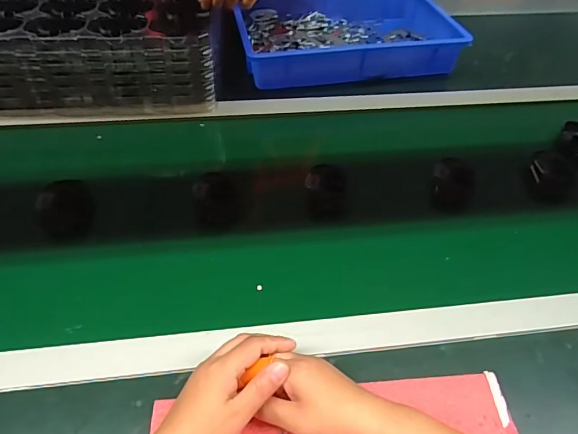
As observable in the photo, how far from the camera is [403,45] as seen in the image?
781mm

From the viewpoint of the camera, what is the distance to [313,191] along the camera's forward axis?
1.980ft

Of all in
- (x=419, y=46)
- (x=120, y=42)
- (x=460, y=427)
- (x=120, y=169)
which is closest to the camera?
(x=460, y=427)

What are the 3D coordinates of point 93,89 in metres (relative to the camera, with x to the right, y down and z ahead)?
(-0.323, -0.212, 0.696)

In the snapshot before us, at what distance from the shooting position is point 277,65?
78.1 centimetres

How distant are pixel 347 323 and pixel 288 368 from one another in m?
0.141

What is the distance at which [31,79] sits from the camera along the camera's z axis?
682 millimetres

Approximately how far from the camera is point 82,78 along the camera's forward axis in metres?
0.682

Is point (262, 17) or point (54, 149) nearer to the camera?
point (54, 149)

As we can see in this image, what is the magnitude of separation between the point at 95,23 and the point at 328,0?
50.6 cm

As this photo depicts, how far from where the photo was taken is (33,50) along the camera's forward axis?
25.45 inches

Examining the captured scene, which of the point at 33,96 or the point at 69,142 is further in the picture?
the point at 69,142

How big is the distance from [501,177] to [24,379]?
2.413 feet

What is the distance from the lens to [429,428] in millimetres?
342

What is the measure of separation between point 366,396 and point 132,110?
0.601 meters

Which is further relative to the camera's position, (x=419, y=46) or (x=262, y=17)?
(x=262, y=17)

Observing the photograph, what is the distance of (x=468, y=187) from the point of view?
2.063 ft

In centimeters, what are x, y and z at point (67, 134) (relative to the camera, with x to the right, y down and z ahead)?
(-42.2, -15.8, 80.6)

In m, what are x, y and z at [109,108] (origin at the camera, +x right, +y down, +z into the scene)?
(-0.308, -0.186, 0.721)

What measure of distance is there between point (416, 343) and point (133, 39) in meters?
0.600

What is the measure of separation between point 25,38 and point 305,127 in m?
0.580

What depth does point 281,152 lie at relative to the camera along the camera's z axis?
3.384 feet

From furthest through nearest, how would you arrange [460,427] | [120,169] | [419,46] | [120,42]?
1. [120,169]
2. [419,46]
3. [120,42]
4. [460,427]
